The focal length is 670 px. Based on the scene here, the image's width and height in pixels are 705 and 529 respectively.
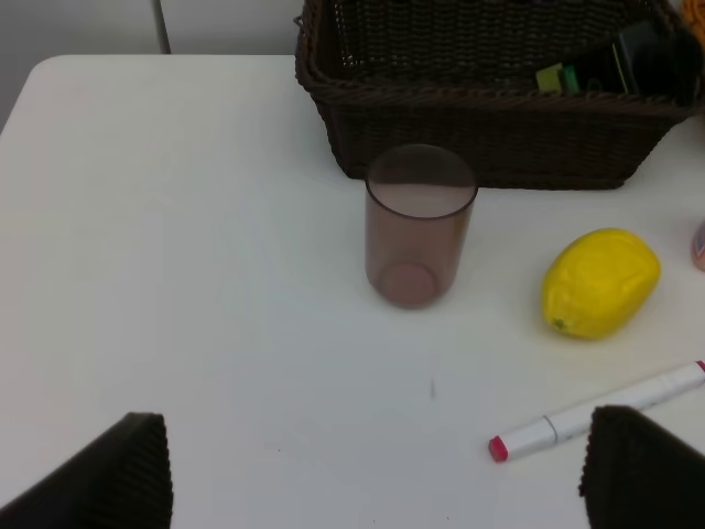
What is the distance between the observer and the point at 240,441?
39.1 cm

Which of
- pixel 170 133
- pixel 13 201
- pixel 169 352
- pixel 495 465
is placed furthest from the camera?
pixel 170 133

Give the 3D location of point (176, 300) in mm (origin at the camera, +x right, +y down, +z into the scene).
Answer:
(-124, 22, 458)

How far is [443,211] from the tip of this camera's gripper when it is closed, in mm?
281

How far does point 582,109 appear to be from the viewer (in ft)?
1.464

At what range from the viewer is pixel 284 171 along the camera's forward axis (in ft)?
1.787

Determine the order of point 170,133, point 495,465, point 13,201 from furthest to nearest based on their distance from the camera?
point 170,133 → point 13,201 → point 495,465

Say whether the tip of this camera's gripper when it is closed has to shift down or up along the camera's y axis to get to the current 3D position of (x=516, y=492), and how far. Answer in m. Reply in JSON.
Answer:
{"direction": "down", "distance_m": 0.094}

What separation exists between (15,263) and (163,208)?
0.355 feet

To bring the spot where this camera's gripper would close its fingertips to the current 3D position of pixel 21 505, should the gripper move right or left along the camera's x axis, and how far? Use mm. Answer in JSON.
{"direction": "left", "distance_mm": 47}

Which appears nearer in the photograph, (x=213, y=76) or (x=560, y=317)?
(x=560, y=317)

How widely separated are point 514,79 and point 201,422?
1.370ft

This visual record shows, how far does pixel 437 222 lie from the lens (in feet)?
1.245

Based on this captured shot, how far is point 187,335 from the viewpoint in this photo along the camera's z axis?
43.9 centimetres

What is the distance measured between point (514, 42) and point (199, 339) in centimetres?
38.2

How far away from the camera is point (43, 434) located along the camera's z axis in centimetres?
39.1

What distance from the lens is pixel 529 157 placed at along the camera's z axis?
0.501 meters

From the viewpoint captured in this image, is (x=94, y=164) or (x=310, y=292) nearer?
(x=310, y=292)

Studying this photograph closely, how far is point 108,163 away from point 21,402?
21.7 centimetres

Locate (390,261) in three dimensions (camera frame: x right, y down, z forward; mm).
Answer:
(20, -4, 418)

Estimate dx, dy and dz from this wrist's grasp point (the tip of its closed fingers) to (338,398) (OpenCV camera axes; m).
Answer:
(-0.016, 0.050, 0.287)

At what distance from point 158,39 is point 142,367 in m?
0.383

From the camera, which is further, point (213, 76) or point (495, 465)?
point (213, 76)

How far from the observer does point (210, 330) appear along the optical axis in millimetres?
442

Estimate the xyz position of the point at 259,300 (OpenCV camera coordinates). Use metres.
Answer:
(-0.068, 0.022, 0.459)

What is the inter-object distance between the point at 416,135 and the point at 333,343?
0.541ft

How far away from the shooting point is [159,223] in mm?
504
